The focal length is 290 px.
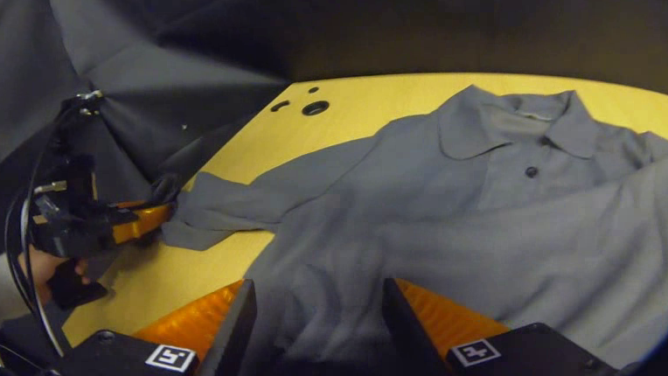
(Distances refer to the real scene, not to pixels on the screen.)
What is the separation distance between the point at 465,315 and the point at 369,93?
43.3 centimetres

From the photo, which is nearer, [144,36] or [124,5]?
[124,5]

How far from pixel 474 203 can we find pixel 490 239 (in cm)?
4.8

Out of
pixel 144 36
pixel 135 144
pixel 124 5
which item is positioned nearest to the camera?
pixel 124 5

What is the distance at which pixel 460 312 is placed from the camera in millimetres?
105

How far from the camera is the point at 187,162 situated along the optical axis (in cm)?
69.1

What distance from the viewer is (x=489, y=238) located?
0.195 metres

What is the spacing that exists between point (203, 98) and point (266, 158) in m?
0.273

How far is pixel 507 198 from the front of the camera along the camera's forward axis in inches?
8.75

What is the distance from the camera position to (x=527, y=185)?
0.734ft

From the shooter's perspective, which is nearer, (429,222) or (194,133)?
(429,222)

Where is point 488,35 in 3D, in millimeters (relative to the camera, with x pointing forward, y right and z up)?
(332, 249, 259)

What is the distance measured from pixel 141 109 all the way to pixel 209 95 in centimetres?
19.1

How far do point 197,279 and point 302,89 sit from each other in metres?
0.453

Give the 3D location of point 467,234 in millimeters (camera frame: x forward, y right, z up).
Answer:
(204, 105, -43)

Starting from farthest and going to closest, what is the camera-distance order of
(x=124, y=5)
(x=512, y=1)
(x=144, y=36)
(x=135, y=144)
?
(x=135, y=144) > (x=144, y=36) > (x=124, y=5) > (x=512, y=1)

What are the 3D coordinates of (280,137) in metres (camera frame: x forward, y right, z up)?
(0.436, -0.084, 0.089)

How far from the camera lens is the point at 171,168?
70.6 centimetres

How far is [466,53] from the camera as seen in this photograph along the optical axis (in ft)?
1.257

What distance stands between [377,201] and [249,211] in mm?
140

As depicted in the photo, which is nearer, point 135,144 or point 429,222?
point 429,222

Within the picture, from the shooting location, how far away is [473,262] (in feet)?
0.604

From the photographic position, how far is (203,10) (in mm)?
363
